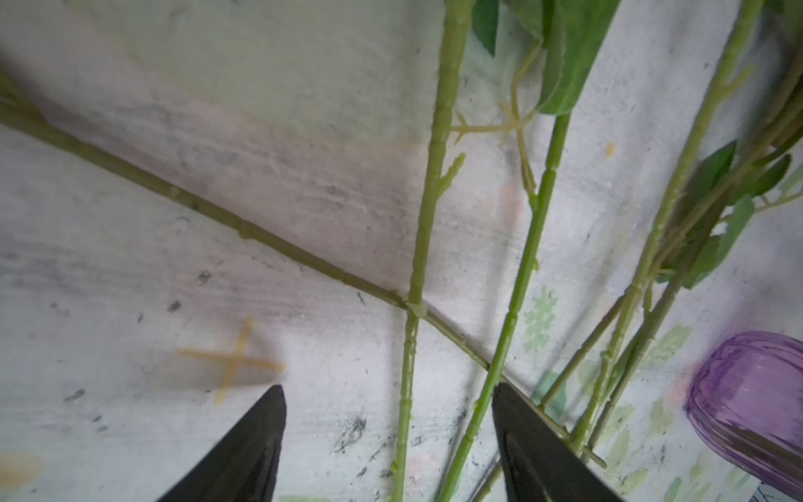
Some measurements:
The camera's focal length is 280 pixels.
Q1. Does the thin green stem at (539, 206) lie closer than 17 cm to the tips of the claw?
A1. Yes

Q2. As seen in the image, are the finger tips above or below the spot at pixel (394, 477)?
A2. Above

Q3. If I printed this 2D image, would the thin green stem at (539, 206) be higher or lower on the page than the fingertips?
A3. Higher

